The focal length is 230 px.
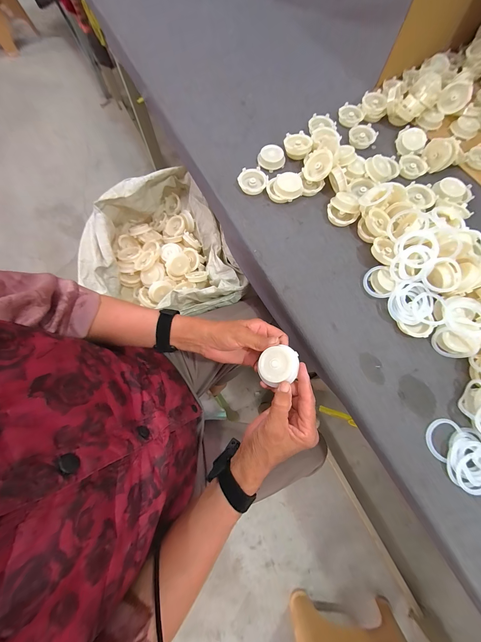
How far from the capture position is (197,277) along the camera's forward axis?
0.575 m

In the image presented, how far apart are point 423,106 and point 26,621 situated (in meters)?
0.912

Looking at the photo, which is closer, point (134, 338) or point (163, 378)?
point (134, 338)

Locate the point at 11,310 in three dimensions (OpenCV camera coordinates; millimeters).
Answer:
(-229, -12, 236)

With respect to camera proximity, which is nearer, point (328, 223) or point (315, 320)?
point (315, 320)

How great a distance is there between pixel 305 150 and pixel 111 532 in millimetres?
642

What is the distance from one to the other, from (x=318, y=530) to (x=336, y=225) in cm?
110.0

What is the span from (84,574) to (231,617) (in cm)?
109.7

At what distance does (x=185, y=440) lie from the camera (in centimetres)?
38.8

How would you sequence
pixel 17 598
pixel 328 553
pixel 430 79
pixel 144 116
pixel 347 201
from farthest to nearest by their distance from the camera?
pixel 144 116
pixel 328 553
pixel 430 79
pixel 347 201
pixel 17 598

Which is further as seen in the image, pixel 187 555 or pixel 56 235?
pixel 56 235

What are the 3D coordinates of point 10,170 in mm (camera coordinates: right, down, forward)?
(-1369, -908, 1371)

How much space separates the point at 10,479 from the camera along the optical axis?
0.503 feet

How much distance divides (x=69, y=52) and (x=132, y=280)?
222.0 cm

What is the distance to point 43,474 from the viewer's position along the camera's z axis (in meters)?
0.169

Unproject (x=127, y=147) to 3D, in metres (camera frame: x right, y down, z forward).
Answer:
(-0.728, -1.134, 1.470)

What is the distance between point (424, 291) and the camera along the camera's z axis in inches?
15.17

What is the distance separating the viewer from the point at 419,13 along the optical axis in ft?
1.473

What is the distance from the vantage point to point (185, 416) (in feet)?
1.333

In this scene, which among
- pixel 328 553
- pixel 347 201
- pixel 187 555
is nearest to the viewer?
pixel 187 555

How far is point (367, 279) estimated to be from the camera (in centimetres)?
41.9

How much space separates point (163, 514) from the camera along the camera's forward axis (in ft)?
1.159

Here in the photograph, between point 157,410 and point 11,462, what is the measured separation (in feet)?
0.507
